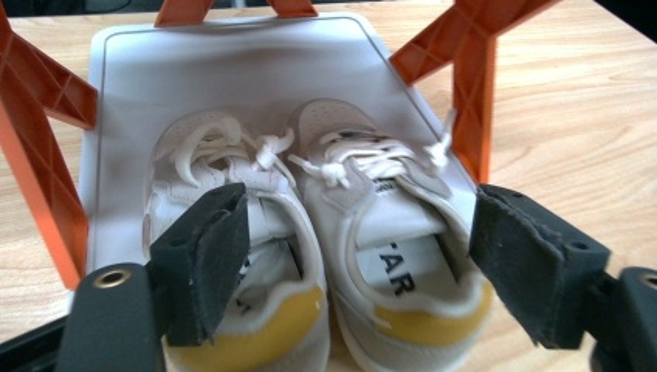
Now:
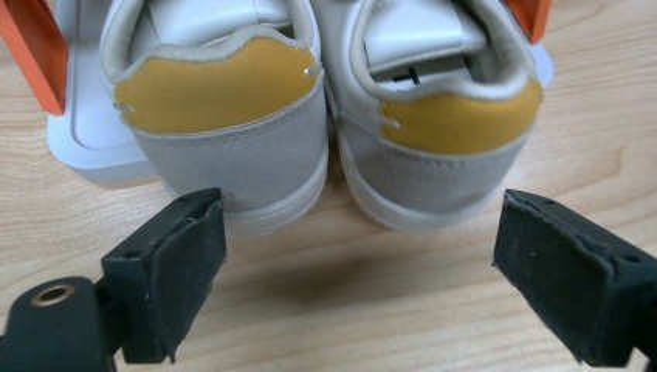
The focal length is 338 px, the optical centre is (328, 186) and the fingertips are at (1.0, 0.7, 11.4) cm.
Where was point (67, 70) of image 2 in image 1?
[88, 244]
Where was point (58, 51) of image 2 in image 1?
[80, 228]
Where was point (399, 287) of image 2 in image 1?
out of view
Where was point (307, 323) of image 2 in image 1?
out of view
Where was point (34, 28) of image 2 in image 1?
[63, 211]
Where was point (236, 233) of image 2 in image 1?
out of view
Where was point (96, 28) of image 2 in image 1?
[115, 200]
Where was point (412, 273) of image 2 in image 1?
out of view
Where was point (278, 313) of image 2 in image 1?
out of view
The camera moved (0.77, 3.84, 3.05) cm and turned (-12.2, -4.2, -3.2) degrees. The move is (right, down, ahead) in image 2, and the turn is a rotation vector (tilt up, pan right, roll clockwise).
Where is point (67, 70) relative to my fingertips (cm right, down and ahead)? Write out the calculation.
In image 1: (88, 244)
Lens distortion: small
With the camera's turn undone = (88, 244) rotated by (12.2, 4.2, 3.2) degrees = (125, 158)
Parallax in y = 158 − 70 = 88 px
Pixels from centre = 158 − 186 = -28 px
Depth = (focal length × move down − pixels from centre × move ahead) / parallax = (338 × 3.84 − (-28) × 3.05) / 88 = (1297.92 − (-85.4)) / 88 = 1383.32 / 88 = 15.7 cm
Right of the camera ≈ -12.3 cm
Down from the camera ≈ -5.5 cm
From the fingertips = (right, down, depth) − fingertips = (-12.3, -5.5, 15.7) − (1.0, 0.7, 11.4) = (-13.3, -6.2, 4.3) cm
Is that point where the fingertips would close? no
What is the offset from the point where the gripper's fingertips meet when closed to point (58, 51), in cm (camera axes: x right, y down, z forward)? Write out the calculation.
In image 1: (80, 228)
Lens distortion: small
With the camera's turn undone = (80, 228) rotated by (12.2, 4.2, 3.2) degrees = (116, 143)
Parallax in y = 143 − 51 = 92 px
Pixels from centre = 143 − 186 = -43 px
Depth = (focal length × move down − pixels from centre × move ahead) / parallax = (338 × 3.84 − (-43) × 3.05) / 92 = (1297.92 − (-131.15)) / 92 = 1429.07 / 92 = 15.5 cm
Right of the camera ≈ -12.6 cm
Down from the camera ≈ -6.2 cm
From the fingertips = (right, down, depth) − fingertips = (-12.6, -6.2, 15.5) − (1.0, 0.7, 11.4) = (-13.6, -6.9, 4.1) cm
Is that point where the fingertips would close? no
